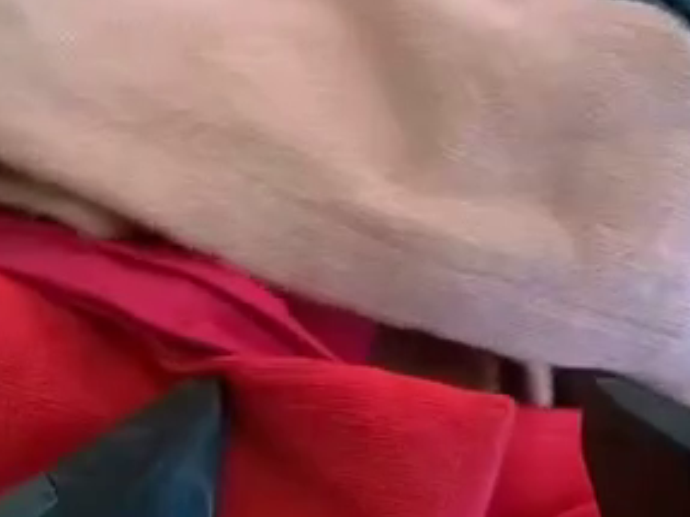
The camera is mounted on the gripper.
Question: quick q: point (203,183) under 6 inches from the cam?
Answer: yep

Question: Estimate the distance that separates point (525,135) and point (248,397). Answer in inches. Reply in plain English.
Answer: Roughly 2.5 inches.

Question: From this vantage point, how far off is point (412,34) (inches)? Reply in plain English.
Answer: Approximately 5.4 inches.

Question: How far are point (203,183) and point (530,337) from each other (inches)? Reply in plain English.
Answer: 2.3 inches or so.

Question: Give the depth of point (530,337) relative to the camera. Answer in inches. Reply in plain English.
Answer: Close to 5.1 inches.

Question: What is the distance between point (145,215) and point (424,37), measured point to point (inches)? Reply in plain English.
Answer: About 2.3 inches, straight-line.

